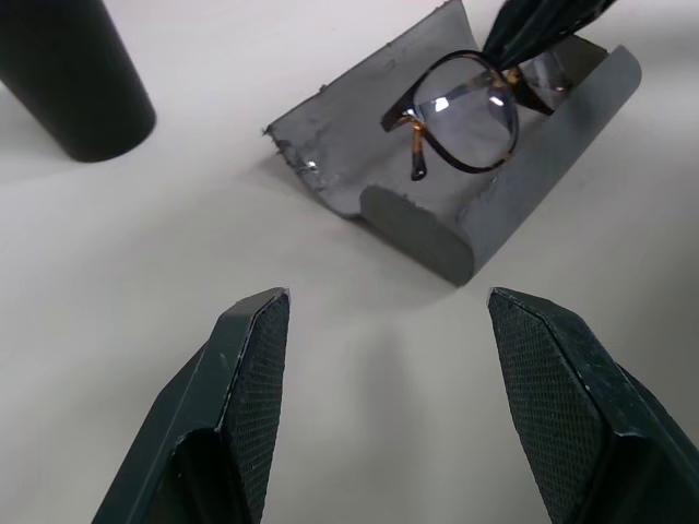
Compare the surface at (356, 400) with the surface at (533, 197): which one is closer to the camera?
the surface at (356, 400)
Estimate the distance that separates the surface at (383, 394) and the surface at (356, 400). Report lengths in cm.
0.9 cm
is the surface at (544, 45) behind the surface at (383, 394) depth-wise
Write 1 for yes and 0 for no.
1
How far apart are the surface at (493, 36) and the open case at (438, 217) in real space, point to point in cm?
8.5 cm
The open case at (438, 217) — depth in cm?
15.8 cm
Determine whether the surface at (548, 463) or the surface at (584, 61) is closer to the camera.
the surface at (548, 463)
